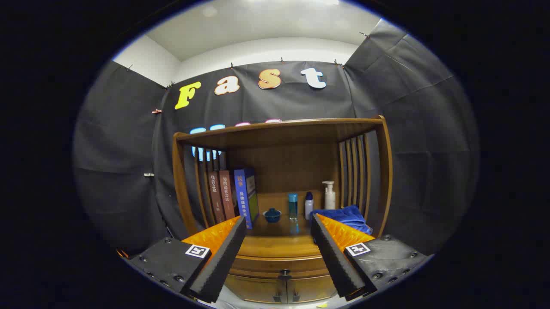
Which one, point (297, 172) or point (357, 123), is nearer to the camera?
point (357, 123)

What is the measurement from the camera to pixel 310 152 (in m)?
0.648

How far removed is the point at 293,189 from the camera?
0.640 m

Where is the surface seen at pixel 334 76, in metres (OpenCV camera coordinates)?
(0.520, -0.894, 1.002)

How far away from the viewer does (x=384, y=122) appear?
266mm

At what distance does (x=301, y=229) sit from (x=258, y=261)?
0.227 metres

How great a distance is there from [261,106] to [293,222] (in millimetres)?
901

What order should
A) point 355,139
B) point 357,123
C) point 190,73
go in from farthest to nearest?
point 190,73
point 355,139
point 357,123

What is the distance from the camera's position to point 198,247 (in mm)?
61

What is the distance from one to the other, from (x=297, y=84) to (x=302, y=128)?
92.0 centimetres

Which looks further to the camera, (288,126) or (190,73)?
(190,73)

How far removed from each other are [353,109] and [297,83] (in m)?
0.522

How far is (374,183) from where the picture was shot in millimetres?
819

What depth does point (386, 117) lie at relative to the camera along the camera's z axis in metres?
0.777

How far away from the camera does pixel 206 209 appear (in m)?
0.410

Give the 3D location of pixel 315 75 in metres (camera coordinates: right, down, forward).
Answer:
(0.327, -0.867, 1.003)

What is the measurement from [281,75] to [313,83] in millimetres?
283

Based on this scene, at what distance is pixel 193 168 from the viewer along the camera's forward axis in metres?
0.922

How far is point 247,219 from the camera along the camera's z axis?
1.549 ft

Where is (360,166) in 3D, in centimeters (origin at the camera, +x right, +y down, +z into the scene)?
(28.3, 2.6, 42.8)

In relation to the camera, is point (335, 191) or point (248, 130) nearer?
point (248, 130)

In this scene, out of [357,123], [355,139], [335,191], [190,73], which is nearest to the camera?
[357,123]

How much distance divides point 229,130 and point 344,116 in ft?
3.151
